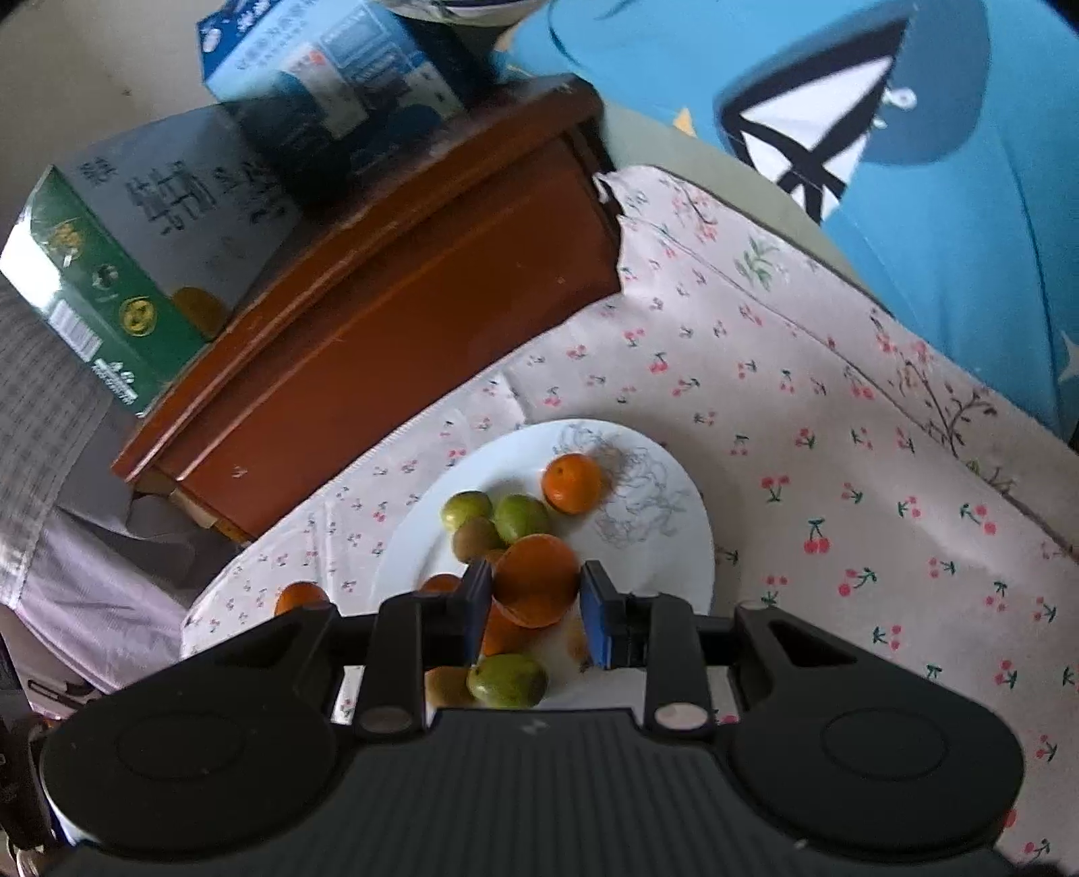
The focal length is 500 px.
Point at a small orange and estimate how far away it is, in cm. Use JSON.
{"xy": [571, 482], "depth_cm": 26.0}
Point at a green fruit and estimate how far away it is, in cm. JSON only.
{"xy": [504, 680], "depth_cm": 20.7}
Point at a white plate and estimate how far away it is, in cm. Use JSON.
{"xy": [649, 534], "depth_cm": 24.0}
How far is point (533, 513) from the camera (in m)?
0.261
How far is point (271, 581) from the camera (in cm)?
39.3
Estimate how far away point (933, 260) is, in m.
0.104
